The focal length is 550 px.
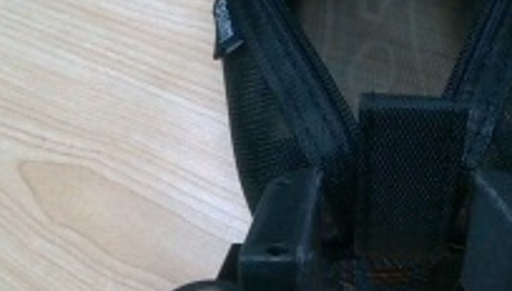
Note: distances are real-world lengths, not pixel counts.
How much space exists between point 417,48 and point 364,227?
0.441ft

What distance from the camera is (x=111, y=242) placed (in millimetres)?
182

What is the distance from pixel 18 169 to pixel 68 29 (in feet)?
0.27

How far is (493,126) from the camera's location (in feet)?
0.35

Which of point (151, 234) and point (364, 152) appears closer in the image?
point (364, 152)

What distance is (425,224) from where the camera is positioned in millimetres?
103

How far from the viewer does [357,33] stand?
9.03 inches

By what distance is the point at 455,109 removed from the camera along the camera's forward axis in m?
0.09

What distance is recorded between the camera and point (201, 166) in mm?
199

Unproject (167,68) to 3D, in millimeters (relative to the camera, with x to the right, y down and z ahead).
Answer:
(-35, -31, 237)

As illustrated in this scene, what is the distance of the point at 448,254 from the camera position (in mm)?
107

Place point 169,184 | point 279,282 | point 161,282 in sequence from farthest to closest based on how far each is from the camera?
point 169,184 → point 161,282 → point 279,282

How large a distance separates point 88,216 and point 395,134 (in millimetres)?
126

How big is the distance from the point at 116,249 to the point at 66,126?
0.208 feet

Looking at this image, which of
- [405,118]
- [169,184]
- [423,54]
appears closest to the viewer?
[405,118]

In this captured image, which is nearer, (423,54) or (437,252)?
(437,252)

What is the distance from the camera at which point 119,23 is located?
0.860 feet

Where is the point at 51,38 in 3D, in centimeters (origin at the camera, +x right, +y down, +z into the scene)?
(-8.8, -4.6, 26.0)

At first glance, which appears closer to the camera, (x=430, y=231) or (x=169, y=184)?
(x=430, y=231)

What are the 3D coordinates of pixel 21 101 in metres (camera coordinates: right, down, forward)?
(-0.091, -0.017, 0.234)

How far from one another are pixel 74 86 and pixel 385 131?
0.562 feet

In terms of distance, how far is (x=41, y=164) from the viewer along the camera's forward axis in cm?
20.9

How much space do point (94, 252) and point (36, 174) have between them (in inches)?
1.71
